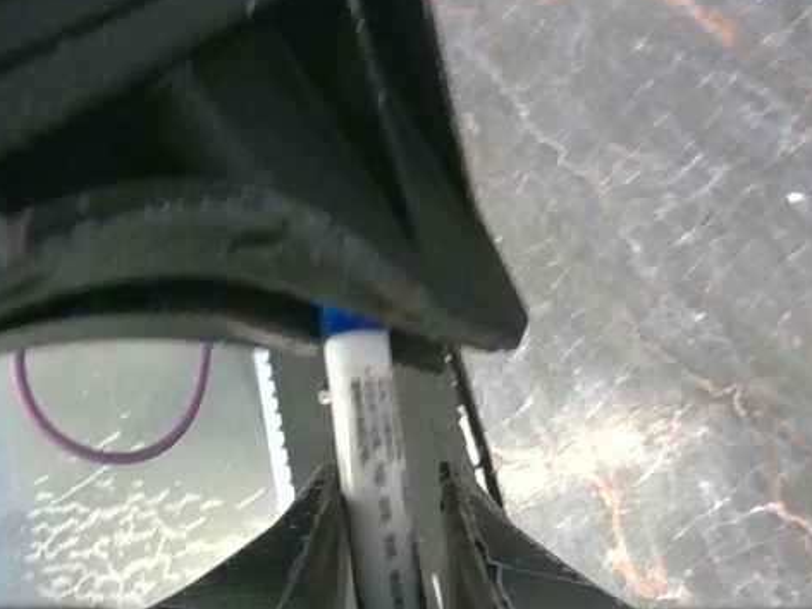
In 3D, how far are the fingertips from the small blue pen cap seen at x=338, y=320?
3.9 centimetres

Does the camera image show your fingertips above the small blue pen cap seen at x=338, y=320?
no

